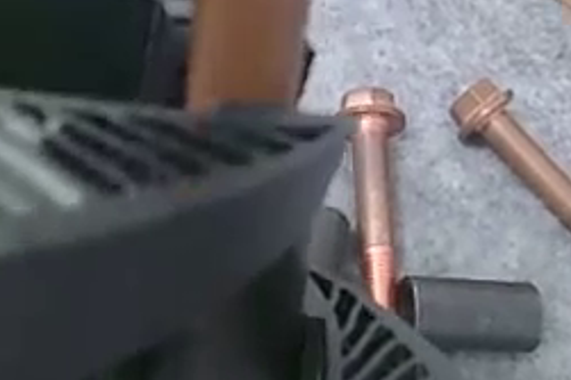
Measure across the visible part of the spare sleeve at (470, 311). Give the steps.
Real span ≈ 1.7 cm
Endpoints: (470, 278), (470, 349)
Span in the image = 349 - 278 = 71 px
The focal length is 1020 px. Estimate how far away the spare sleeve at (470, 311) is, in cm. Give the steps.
Depth = focal length × real span / span in the image = 1020 × 1.7 / 71 = 24.4 cm
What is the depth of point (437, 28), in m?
0.322
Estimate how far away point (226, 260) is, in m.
0.081
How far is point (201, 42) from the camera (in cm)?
8.6
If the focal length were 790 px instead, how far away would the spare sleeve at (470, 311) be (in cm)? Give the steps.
Depth = focal length × real span / span in the image = 790 × 1.7 / 71 = 18.9 cm
